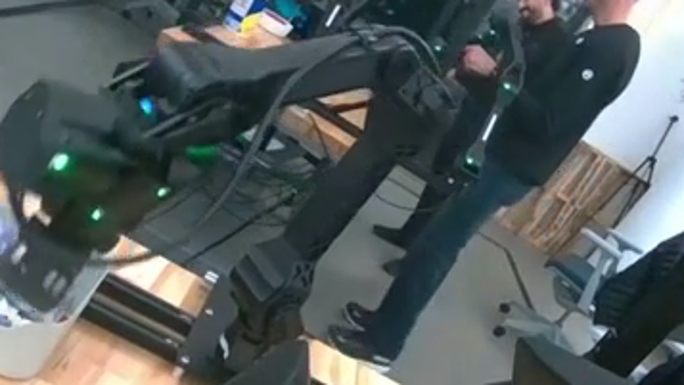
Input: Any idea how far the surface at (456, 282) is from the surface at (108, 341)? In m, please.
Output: 3.44
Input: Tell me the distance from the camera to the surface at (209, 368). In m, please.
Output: 0.70
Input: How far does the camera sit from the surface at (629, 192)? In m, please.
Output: 5.07
